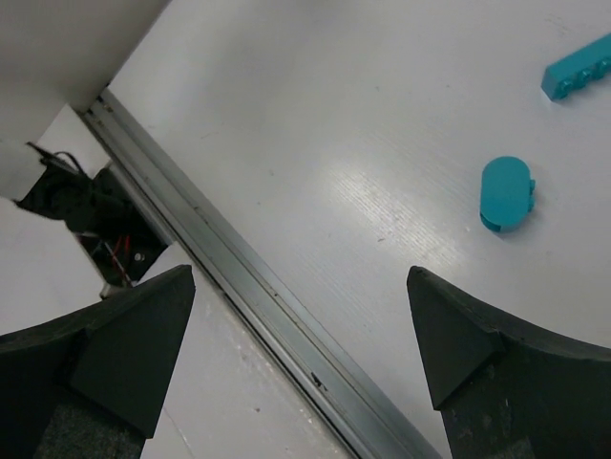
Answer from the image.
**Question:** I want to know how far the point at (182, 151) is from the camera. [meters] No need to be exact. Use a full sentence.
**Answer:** The depth of the point at (182, 151) is 0.53 m.

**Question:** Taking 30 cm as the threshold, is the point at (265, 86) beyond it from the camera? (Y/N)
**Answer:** Y.

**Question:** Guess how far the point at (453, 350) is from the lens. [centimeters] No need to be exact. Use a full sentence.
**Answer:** From where the picture was taken, the point at (453, 350) is about 10 cm away.

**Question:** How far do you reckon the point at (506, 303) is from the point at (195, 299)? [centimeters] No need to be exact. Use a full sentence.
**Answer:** Taking depth into account, the point at (506, 303) and the point at (195, 299) are 34 cm apart.

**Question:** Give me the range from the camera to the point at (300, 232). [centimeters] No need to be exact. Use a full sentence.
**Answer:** The point at (300, 232) is at a depth of 43 cm.

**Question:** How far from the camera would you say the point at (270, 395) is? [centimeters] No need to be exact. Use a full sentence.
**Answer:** In this image, the depth of the point at (270, 395) is roughly 39 cm.

